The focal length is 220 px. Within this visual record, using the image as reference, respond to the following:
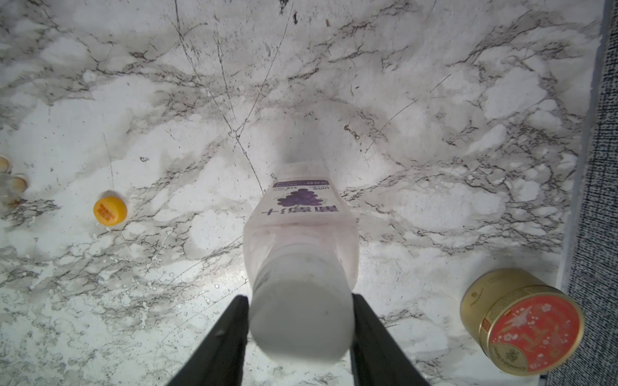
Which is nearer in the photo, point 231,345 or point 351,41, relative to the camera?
point 231,345

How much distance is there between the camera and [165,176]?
8.96 inches

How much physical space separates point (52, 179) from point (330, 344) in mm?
320

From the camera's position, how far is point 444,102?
0.691 feet

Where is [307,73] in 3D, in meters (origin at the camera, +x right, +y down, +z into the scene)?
(0.006, -0.101, 0.205)

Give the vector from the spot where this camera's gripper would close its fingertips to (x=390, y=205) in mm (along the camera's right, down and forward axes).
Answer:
(97, -33, 139)

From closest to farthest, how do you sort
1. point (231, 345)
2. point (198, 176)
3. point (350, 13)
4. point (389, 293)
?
1. point (231, 345)
2. point (350, 13)
3. point (198, 176)
4. point (389, 293)

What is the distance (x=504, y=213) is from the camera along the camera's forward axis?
236 mm

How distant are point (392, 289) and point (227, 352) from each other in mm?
237

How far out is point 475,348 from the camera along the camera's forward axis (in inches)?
10.90

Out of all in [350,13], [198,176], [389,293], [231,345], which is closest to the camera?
[231,345]

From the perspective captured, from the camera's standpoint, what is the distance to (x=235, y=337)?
3.06 inches

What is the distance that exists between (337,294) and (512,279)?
271 millimetres

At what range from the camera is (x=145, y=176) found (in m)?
0.228

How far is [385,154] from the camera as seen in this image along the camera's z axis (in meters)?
0.222

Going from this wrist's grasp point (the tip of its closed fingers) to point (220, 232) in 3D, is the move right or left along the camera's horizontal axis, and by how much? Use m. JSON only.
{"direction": "left", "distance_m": 0.090}

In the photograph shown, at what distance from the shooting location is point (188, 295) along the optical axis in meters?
0.259

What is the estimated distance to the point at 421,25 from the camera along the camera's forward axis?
19.7cm

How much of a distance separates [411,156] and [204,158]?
0.213 meters

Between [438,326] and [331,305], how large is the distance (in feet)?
0.921

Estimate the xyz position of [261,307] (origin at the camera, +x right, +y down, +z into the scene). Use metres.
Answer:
(-0.014, 0.040, 0.077)

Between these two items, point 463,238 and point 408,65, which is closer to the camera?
point 408,65

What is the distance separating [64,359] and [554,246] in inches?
24.11

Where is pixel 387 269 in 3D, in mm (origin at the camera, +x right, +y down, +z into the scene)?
(100, 89, 251)

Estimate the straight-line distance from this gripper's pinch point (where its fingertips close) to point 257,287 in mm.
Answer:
28

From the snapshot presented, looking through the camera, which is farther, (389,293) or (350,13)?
(389,293)

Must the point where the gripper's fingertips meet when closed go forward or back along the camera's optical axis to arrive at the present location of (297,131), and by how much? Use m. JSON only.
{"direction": "forward", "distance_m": 0.122}
